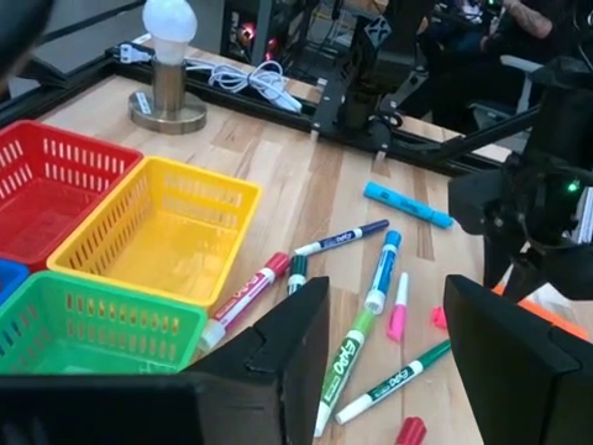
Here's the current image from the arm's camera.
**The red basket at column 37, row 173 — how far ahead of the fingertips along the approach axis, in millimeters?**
280 millimeters

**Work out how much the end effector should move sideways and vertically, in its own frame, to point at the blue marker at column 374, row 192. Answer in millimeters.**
Right by 15 millimeters, down by 83 millimeters

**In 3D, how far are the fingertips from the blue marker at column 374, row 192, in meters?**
0.424 meters

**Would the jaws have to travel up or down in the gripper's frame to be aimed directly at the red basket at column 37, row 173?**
Down

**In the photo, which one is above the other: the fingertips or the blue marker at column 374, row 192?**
The blue marker at column 374, row 192

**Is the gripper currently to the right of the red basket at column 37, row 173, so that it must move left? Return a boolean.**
True

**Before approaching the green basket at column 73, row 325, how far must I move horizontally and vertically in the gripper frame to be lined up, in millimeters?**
Left by 207 millimeters, down by 104 millimeters

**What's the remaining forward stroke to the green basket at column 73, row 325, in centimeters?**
13.9 centimeters

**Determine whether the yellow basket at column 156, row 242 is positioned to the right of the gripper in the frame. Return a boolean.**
False

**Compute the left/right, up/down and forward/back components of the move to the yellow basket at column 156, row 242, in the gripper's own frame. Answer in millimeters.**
Left by 198 millimeters, down by 87 millimeters, forward by 250 millimeters

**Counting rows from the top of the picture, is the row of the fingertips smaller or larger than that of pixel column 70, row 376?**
Smaller

